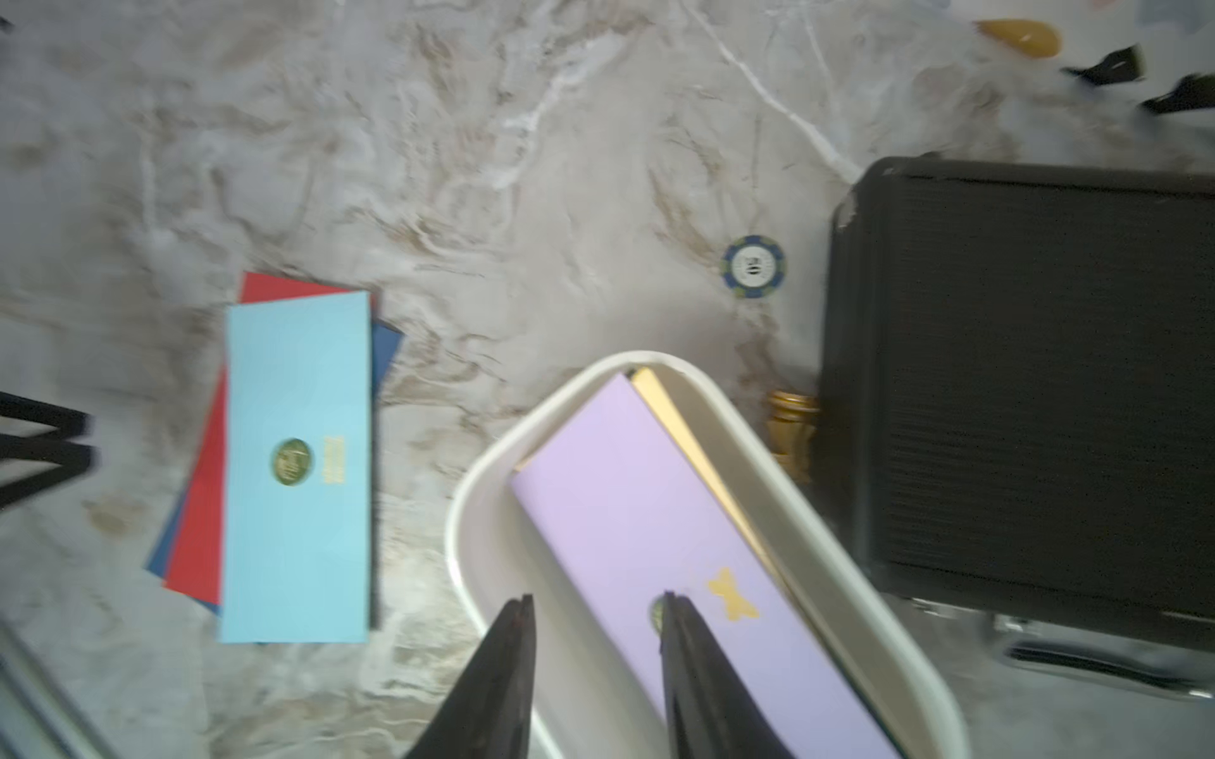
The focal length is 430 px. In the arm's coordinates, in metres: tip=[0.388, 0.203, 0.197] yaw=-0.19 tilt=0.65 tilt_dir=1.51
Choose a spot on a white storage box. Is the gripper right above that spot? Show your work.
White storage box: pixel (592, 718)
Spot straight below the gripper: (624, 530)
Gap right in the picture ≈ -0.018 m
Gap up in the picture ≈ -0.095 m
Picture right, in the arm's axes = (cos(yaw), sin(yaw)) = (cos(-0.19), sin(-0.19)) = (0.982, -0.189)
Picture up, in the arm's axes = (-sin(yaw), cos(yaw)) = (0.189, 0.982)
Move = gap right × picture right + gap up × picture up = -0.018 × (0.982, -0.189) + (-0.095) × (0.189, 0.982) = (-0.036, -0.090) m
New position = tip + move = (0.388, 0.203) + (-0.036, -0.090) = (0.352, 0.113) m
Length of the move = √((-0.036)² + (-0.090)²) = 0.097 m
Lined up (within 0.02 m)? 0.097 ≥ 0.02, so no
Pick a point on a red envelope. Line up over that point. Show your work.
Red envelope: pixel (192, 575)
Spot straight below the gripper: (624, 530)
Gap right in the picture ≈ -0.309 m
Gap up in the picture ≈ -0.044 m
Picture right, in the arm's axes = (cos(yaw), sin(yaw)) = (cos(-0.19), sin(-0.19)) = (0.982, -0.189)
Picture up, in the arm's axes = (-sin(yaw), cos(yaw)) = (0.189, 0.982)
Move = gap right × picture right + gap up × picture up = -0.309 × (0.982, -0.189) + (-0.044) × (0.189, 0.982) = (-0.312, 0.015) m
New position = tip + move = (0.388, 0.203) + (-0.312, 0.015) = (0.076, 0.218) m
Length of the move = √((-0.312)² + 0.015²) = 0.312 m
Lined up before moving (within 0.02 m)? 0.312 ≥ 0.02, so no
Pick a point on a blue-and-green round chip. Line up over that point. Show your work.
Blue-and-green round chip: pixel (753, 262)
Spot straight below the gripper: (624, 530)
Gap right in the picture ≈ 0.084 m
Gap up in the picture ≈ 0.154 m
Picture right, in the arm's axes = (cos(yaw), sin(yaw)) = (cos(-0.19), sin(-0.19)) = (0.982, -0.189)
Picture up, in the arm's axes = (-sin(yaw), cos(yaw)) = (0.189, 0.982)
Move = gap right × picture right + gap up × picture up = 0.084 × (0.982, -0.189) + 0.154 × (0.189, 0.982) = (0.112, 0.135) m
New position = tip + move = (0.388, 0.203) + (0.112, 0.135) = (0.500, 0.338) m
Length of the move = √(0.112² + 0.135²) = 0.175 m
Lined up before moving (within 0.02 m)? 0.175 ≥ 0.02, so no
